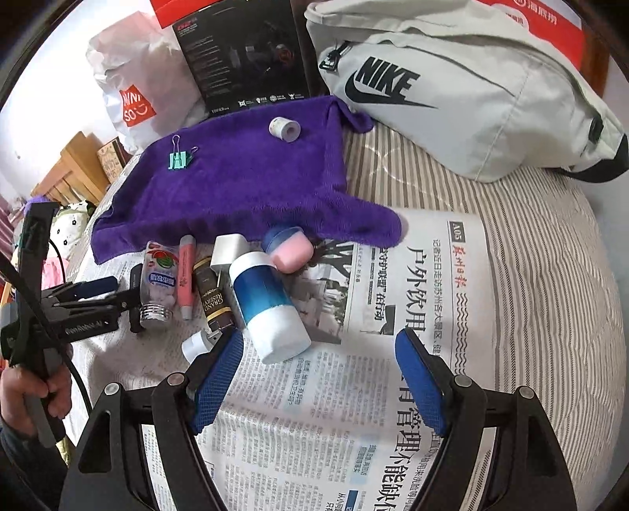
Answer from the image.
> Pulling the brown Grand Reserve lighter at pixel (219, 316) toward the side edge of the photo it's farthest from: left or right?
right
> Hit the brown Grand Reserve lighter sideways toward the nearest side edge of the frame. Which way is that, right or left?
left
